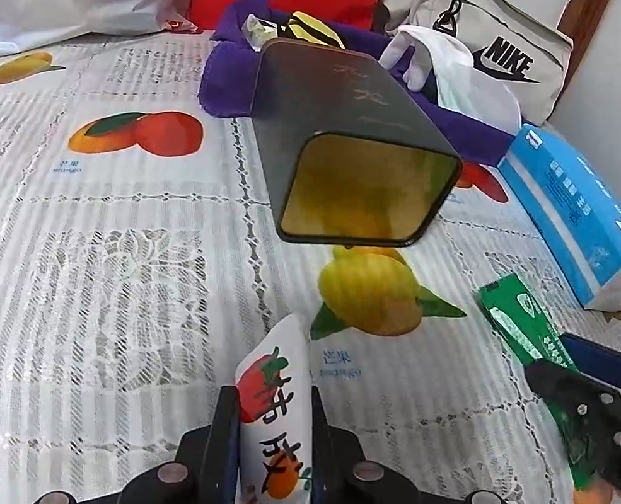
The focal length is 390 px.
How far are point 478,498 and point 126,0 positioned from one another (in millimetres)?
432

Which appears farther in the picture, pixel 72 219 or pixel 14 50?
pixel 14 50

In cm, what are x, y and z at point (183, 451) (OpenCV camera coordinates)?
(-3.1, 4.9, 8.3)

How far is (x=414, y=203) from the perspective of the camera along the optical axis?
0.600ft

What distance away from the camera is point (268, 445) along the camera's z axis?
0.090 meters

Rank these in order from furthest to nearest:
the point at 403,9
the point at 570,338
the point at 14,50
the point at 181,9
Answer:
the point at 403,9
the point at 181,9
the point at 14,50
the point at 570,338

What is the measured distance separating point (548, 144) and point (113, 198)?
0.320 meters

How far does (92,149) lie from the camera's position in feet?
0.638

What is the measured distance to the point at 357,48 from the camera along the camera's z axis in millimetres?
424

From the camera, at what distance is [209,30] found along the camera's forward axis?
399mm

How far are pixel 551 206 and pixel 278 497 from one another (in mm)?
291

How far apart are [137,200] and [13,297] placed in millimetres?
77

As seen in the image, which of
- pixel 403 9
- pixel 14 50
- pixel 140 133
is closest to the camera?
pixel 140 133

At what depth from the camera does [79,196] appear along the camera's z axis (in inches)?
6.60

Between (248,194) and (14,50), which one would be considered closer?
(248,194)

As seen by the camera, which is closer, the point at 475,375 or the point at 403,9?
the point at 475,375

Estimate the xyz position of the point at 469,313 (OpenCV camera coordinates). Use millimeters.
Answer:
(84, 30, 189)

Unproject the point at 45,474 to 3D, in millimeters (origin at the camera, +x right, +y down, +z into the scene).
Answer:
(-82, 68, 85)

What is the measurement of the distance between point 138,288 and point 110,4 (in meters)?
0.317

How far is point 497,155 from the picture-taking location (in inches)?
12.61

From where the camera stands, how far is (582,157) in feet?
0.944

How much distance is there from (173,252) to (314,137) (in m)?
0.077

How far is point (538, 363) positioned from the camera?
0.166 m
